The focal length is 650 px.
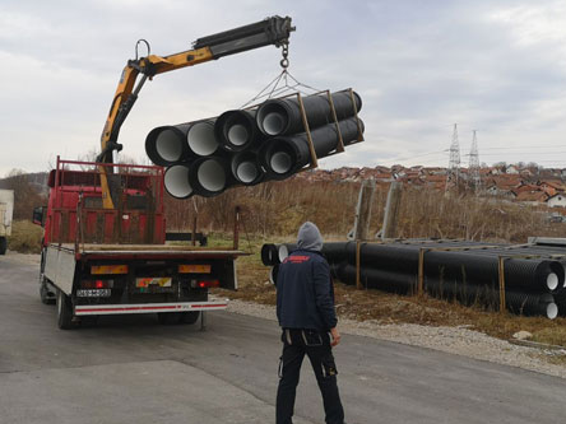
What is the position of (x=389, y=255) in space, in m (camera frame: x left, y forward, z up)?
(-2.34, 14.29, -0.95)

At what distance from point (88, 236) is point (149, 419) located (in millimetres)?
6346

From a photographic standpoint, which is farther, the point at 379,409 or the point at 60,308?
the point at 60,308

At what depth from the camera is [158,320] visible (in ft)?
38.1

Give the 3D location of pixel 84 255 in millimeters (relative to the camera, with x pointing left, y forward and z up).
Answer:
(2758, 9048, -598)

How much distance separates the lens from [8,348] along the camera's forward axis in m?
8.90

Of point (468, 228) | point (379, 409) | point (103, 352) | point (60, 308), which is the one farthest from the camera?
point (468, 228)

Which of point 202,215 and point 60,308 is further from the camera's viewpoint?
point 202,215

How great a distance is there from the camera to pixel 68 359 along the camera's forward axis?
27.3ft

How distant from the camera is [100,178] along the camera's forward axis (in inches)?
483

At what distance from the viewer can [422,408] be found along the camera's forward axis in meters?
6.35

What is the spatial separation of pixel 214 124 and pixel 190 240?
3590mm

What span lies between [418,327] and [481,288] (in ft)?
5.93

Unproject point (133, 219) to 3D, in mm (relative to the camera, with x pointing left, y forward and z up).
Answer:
(2761, 11951, -136)

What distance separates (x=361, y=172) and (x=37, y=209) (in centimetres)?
5048

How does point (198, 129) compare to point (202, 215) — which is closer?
point (198, 129)

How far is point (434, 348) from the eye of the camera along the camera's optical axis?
9612 millimetres

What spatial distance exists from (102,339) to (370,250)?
6.96 metres

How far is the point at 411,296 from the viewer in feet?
44.5

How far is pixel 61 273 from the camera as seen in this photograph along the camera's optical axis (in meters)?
10.3

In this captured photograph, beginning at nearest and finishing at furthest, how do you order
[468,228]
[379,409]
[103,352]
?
[379,409]
[103,352]
[468,228]

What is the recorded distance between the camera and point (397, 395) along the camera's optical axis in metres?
6.81

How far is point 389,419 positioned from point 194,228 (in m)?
6.44
